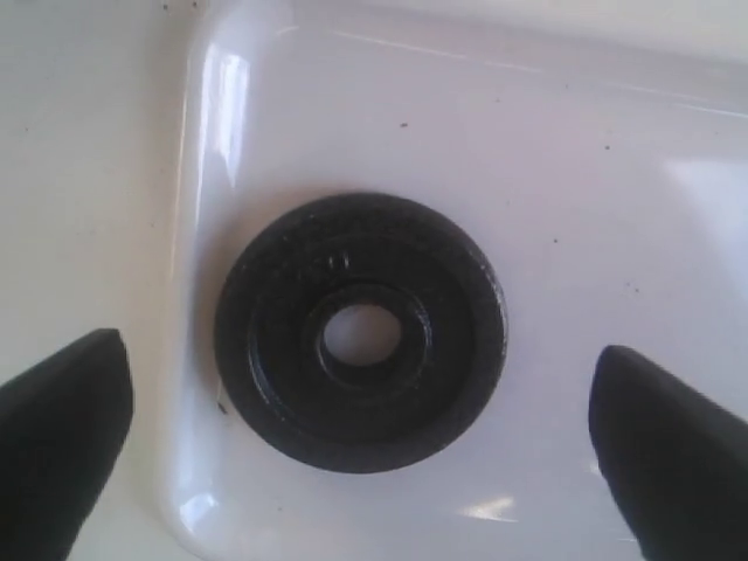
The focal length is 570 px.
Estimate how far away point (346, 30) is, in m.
0.17
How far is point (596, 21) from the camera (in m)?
0.17
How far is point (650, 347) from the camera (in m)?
0.20
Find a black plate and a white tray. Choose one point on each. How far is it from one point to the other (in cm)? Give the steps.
Black plate: at (362, 334), depth ≈ 18.7 cm
White tray: at (586, 152), depth ≈ 18.2 cm
Offset in the image plane ≈ 9.1 cm
Depth offset = 18.7 - 18.2 = 0.5 cm
Total distance = √(offset in the image plane² + depth offset²) = √(9.1² + 0.5²) = 9.1 cm
